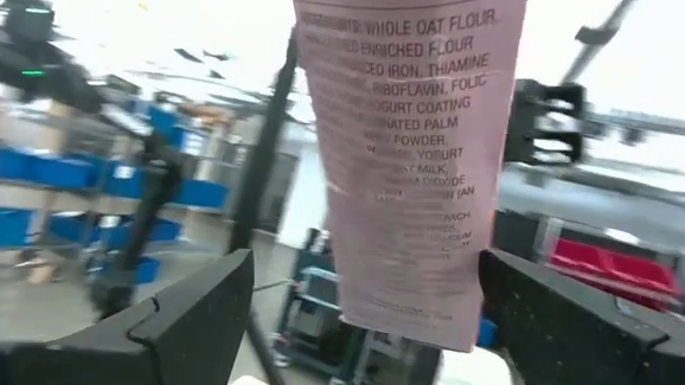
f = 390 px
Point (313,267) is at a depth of 287.3 cm.
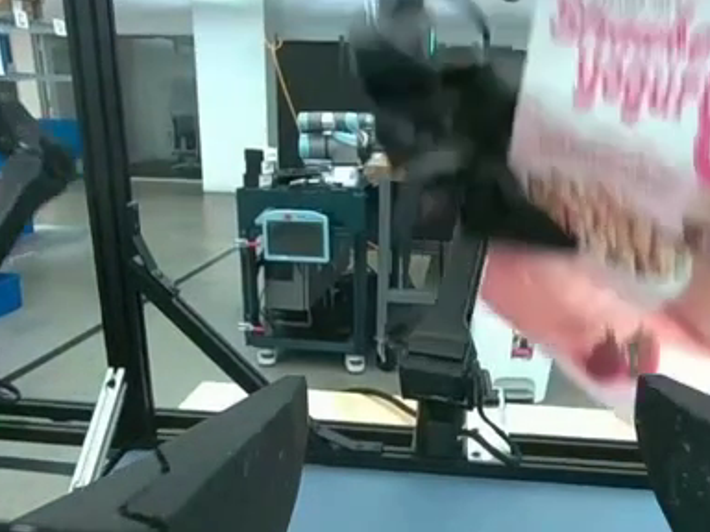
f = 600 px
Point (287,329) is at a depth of 304.8 cm.
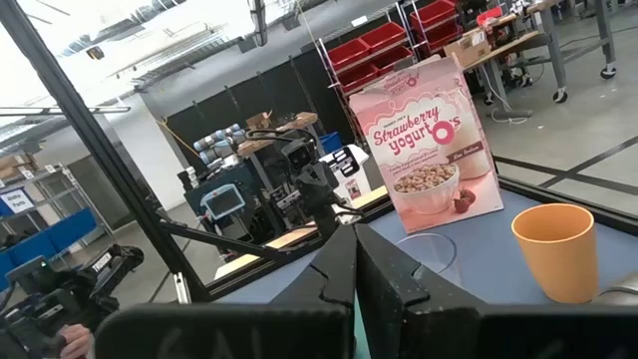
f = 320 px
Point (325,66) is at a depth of 459.4 cm.
